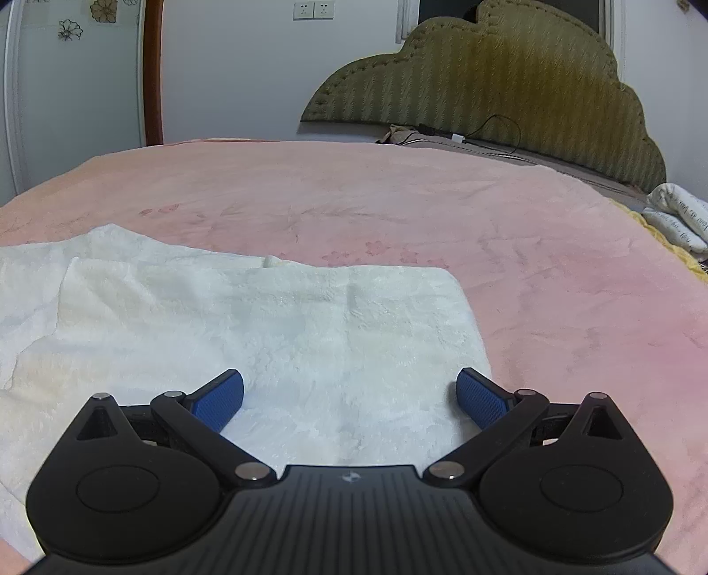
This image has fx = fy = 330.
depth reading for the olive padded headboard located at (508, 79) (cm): 110.5
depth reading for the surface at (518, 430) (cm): 7.0
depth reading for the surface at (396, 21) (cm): 104.5
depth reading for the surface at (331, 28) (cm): 107.1
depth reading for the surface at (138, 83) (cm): 105.2
